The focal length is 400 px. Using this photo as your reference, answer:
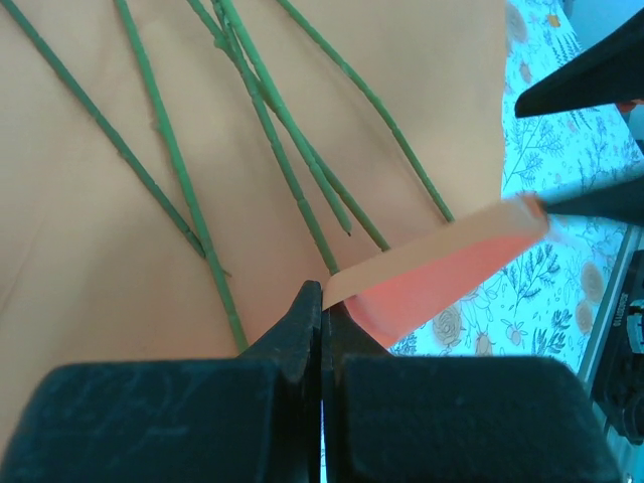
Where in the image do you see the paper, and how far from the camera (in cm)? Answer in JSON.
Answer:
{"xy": [101, 253], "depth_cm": 16.3}

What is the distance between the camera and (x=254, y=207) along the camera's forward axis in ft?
0.667

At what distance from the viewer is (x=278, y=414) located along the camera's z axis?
0.039 metres

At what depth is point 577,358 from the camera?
0.329m

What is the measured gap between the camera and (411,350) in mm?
239

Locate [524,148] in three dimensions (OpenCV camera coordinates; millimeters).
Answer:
(186, -85, 353)

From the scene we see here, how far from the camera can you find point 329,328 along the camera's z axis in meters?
0.098

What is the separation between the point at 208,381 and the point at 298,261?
17.8 cm

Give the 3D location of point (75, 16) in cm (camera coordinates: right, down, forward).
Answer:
(-11.0, -10.2, 17.6)

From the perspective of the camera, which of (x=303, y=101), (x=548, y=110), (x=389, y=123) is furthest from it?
(x=389, y=123)

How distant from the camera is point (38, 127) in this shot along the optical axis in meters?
0.161

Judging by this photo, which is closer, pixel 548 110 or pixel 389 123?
pixel 548 110

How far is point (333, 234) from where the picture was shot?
22.6 centimetres

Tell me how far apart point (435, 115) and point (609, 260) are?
25.5 centimetres

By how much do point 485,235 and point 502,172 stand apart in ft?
0.715

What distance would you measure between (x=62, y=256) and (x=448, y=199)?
23.6 cm

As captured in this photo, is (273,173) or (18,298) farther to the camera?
(273,173)

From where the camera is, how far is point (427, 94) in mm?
295
